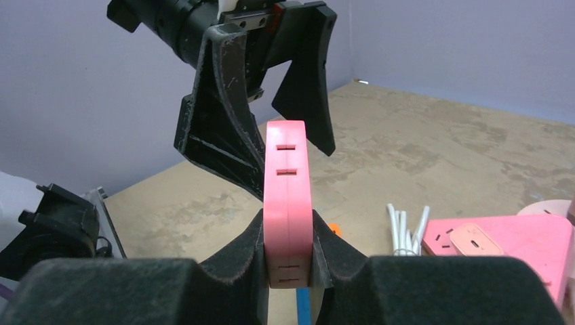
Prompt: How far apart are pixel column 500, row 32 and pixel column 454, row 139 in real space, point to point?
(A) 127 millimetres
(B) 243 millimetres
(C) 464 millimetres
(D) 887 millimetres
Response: (B)

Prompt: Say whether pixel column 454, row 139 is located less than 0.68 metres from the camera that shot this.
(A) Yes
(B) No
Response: (A)

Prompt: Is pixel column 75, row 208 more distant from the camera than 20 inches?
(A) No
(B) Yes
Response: (A)

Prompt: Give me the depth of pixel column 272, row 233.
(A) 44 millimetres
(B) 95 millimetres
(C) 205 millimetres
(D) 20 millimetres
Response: (B)

